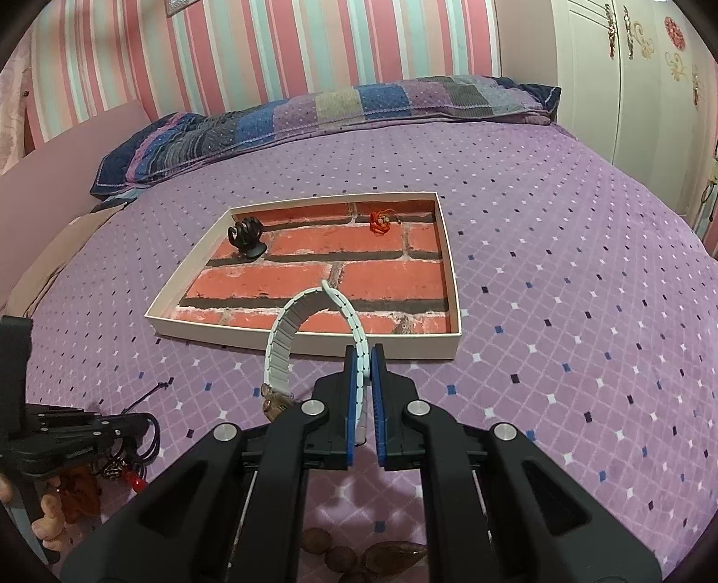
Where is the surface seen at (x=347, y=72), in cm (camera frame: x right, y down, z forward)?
(-6.5, -119.8, 120.0)

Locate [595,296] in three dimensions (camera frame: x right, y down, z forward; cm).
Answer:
(25.6, 0.7, 22.5)

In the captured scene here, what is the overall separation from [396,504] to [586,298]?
26.7 centimetres

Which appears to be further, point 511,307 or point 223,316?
point 223,316

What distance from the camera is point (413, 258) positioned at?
316 mm

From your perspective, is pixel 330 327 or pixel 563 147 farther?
pixel 563 147

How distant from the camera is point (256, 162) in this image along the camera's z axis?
0.74m

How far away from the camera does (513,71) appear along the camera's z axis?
3.121ft

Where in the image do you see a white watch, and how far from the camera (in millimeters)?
(288,331), 150 millimeters

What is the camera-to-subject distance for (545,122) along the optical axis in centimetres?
78.5

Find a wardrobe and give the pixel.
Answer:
(642, 77)

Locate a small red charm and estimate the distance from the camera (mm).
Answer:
(380,222), 370 mm

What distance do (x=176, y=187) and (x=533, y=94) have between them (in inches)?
57.41

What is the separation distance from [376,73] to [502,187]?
50.85 inches

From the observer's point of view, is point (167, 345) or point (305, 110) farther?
point (305, 110)

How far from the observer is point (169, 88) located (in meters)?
1.15

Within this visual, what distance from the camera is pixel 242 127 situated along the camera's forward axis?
2.886 ft

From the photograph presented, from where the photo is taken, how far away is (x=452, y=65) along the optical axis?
1.12m

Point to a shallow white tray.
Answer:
[311, 343]

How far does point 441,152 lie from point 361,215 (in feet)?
1.09

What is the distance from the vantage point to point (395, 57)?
1.12 metres
